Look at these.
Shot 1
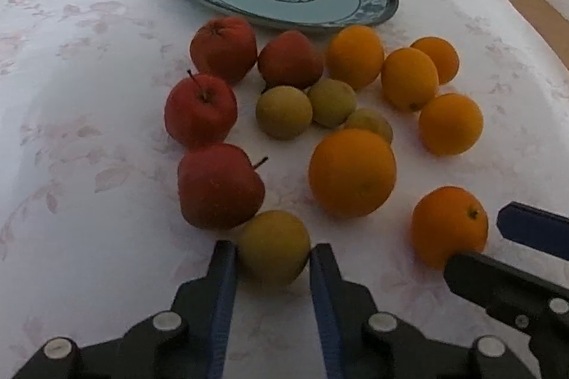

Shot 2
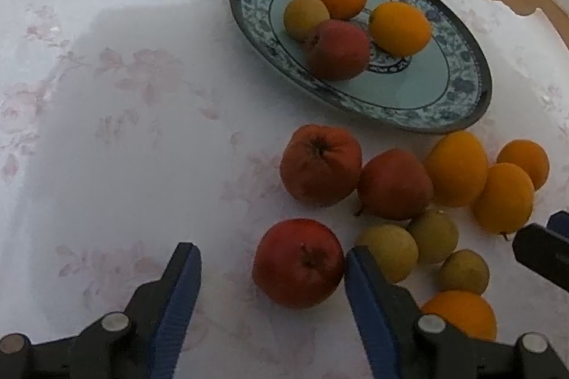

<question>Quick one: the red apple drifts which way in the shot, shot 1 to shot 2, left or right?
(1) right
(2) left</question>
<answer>1</answer>
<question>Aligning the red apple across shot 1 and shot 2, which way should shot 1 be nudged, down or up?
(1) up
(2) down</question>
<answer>2</answer>
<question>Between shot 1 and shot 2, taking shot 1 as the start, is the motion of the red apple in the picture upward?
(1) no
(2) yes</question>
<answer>1</answer>
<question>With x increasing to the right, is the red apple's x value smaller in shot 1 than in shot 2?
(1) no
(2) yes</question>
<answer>2</answer>
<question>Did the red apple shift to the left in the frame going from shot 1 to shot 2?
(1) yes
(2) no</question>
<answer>2</answer>
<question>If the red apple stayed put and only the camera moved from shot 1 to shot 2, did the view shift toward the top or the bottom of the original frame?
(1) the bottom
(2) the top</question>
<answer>2</answer>
